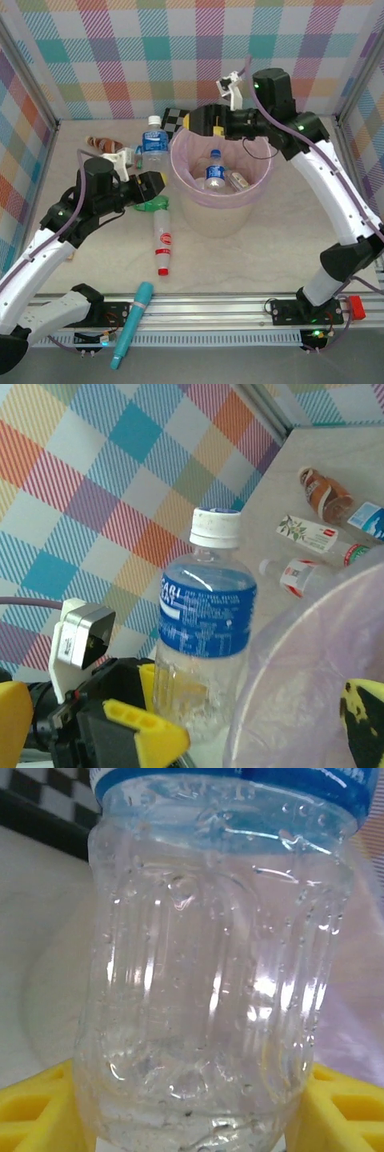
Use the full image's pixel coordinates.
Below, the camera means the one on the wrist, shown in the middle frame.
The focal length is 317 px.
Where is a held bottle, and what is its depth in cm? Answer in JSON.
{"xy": [208, 618], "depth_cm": 18.7}
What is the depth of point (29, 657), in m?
0.710
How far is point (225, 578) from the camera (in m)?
0.190
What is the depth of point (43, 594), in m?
0.674
